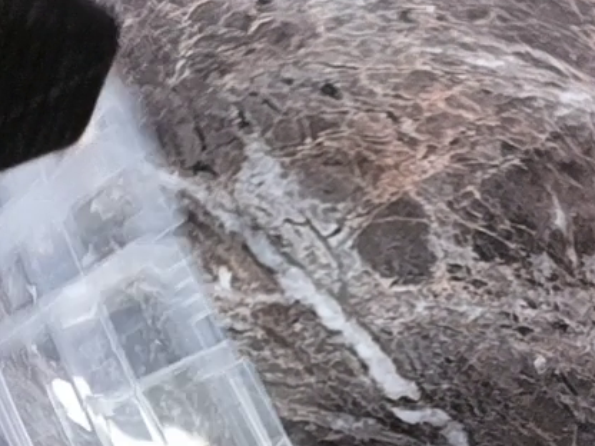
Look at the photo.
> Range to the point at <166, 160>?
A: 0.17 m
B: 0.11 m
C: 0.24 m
B
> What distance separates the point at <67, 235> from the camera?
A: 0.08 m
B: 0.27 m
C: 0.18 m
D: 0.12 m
D
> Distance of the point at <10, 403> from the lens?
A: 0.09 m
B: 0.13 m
B
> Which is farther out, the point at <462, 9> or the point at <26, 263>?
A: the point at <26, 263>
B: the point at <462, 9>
A
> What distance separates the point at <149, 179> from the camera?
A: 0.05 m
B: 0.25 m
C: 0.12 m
C
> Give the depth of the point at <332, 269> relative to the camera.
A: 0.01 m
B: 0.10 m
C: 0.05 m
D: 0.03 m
B
